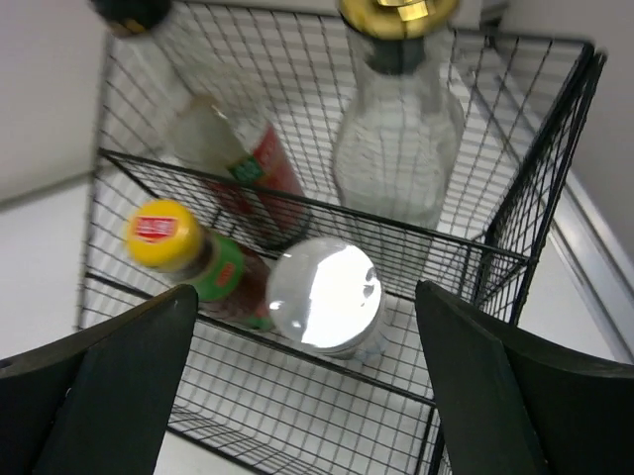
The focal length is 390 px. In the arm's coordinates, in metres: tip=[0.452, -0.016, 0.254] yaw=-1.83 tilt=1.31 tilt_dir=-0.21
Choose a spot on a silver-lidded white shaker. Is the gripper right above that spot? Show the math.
Silver-lidded white shaker: pixel (324, 289)
Where the gripper would land: (325, 316)
Error right in the picture ≈ 0.001 m
Error up in the picture ≈ 0.014 m
Picture right, in the arm's axes = (cos(yaw), sin(yaw)) = (cos(-1.83), sin(-1.83)) = (-0.256, -0.967)
Picture up, in the arm's axes = (-sin(yaw), cos(yaw)) = (0.967, -0.256)
Move = error right * picture right + error up * picture up = 0.001 * (-0.256, -0.967) + 0.014 * (0.967, -0.256) = (0.013, -0.005) m
New position = tip + move = (0.452, -0.016) + (0.013, -0.005) = (0.465, -0.021) m
Length of the move = sqrt(0.013^2 + (-0.005)^2) = 0.014 m
Lined up (within 0.02 m)? 0.014 < 0.02, so yes
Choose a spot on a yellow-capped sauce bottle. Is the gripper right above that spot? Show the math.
Yellow-capped sauce bottle: pixel (165, 239)
Where the gripper would land: (325, 316)
Error right in the picture ≈ -0.062 m
Error up in the picture ≈ 0.028 m
Picture right, in the arm's axes = (cos(yaw), sin(yaw)) = (cos(-1.83), sin(-1.83)) = (-0.256, -0.967)
Picture up, in the arm's axes = (-sin(yaw), cos(yaw)) = (0.967, -0.256)
Move = error right * picture right + error up * picture up = -0.062 * (-0.256, -0.967) + 0.028 * (0.967, -0.256) = (0.043, 0.053) m
New position = tip + move = (0.452, -0.016) + (0.043, 0.053) = (0.495, 0.037) m
Length of the move = sqrt(0.043^2 + 0.053^2) = 0.068 m
Lined up (within 0.02 m)? 0.068 >= 0.02, so no
